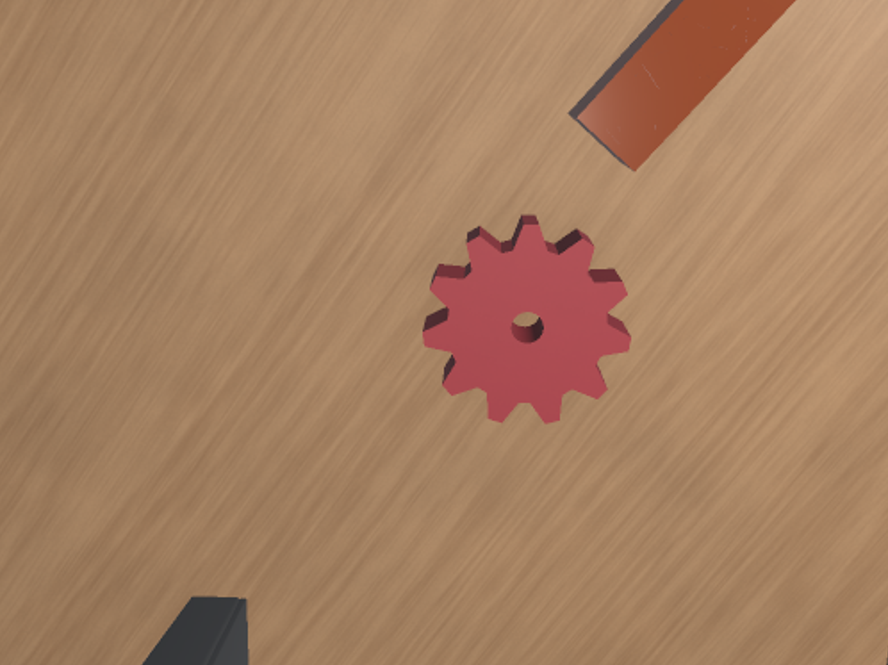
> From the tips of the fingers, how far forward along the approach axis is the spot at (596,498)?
0.129 metres
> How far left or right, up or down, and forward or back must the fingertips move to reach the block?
0.033 metres to the right, 0.071 metres up, 0.106 metres forward
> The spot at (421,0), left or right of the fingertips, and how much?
0.027 metres to the left
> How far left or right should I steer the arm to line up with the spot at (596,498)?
0.019 metres to the right
